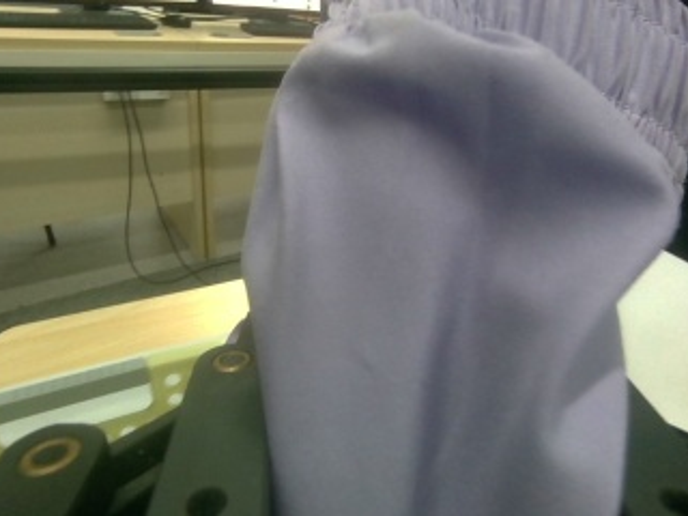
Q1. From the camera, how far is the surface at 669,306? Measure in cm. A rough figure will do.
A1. 54

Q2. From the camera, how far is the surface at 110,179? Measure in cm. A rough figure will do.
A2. 129

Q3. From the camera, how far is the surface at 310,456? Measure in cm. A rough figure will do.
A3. 6

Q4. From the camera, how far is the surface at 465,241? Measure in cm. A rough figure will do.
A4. 7

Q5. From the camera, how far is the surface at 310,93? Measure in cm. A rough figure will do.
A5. 7

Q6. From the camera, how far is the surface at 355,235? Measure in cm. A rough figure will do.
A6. 7

